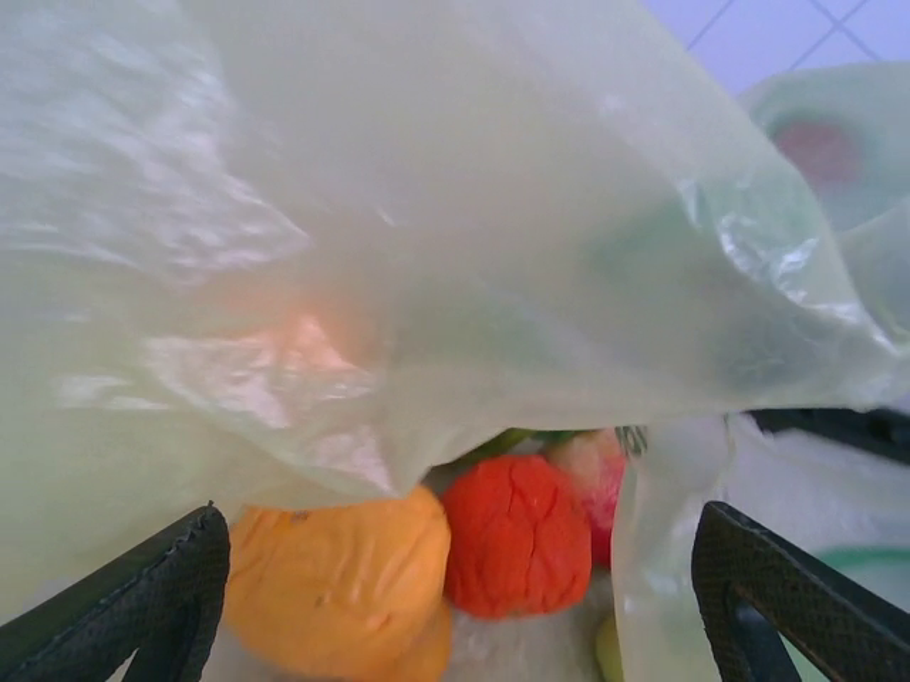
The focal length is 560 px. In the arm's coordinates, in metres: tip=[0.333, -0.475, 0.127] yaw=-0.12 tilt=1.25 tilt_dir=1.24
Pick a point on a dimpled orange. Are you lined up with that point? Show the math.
Dimpled orange: at (336, 576)
Spot straight below the gripper: (311, 627)
Error right in the image ≈ 0.003 m
Error up in the image ≈ 0.011 m
Image right, in the arm's axes = (cos(yaw), sin(yaw)) = (cos(-0.12), sin(-0.12)) = (0.993, -0.120)
Image up, in the arm's axes = (-sin(yaw), cos(yaw)) = (0.120, 0.993)
Move = error right * image right + error up * image up = 0.003 * (0.993, -0.120) + 0.011 * (0.120, 0.993) = (0.004, 0.011) m
New position = tip + move = (0.333, -0.475) + (0.004, 0.011) = (0.337, -0.464) m
Distance to move = sqrt(0.004^2 + 0.011^2) = 0.012 m
Lined up (within 0.02 m)? 0.012 < 0.02, so yes
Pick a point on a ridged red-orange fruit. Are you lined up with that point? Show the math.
Ridged red-orange fruit: at (519, 533)
Spot straight below the gripper: (311, 627)
Error right in the image ≈ 0.063 m
Error up in the image ≈ 0.035 m
Image right, in the arm's axes = (cos(yaw), sin(yaw)) = (cos(-0.12), sin(-0.12)) = (0.993, -0.120)
Image up, in the arm's axes = (-sin(yaw), cos(yaw)) = (0.120, 0.993)
Move = error right * image right + error up * image up = 0.063 * (0.993, -0.120) + 0.035 * (0.120, 0.993) = (0.067, 0.027) m
New position = tip + move = (0.333, -0.475) + (0.067, 0.027) = (0.400, -0.448) m
Distance to move = sqrt(0.067^2 + 0.027^2) = 0.072 m
Lined up (within 0.02 m)? 0.072 >= 0.02, so no
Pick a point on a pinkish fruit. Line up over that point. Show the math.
Pinkish fruit: at (605, 475)
Spot straight below the gripper: (311, 627)
Error right in the image ≈ 0.108 m
Error up in the image ≈ 0.067 m
Image right, in the arm's axes = (cos(yaw), sin(yaw)) = (cos(-0.12), sin(-0.12)) = (0.993, -0.120)
Image up, in the arm's axes = (-sin(yaw), cos(yaw)) = (0.120, 0.993)
Move = error right * image right + error up * image up = 0.108 * (0.993, -0.120) + 0.067 * (0.120, 0.993) = (0.115, 0.054) m
New position = tip + move = (0.333, -0.475) + (0.115, 0.054) = (0.448, -0.421) m
Distance to move = sqrt(0.115^2 + 0.054^2) = 0.127 m
Lined up before the move (within 0.02 m)? 0.127 >= 0.02, so no
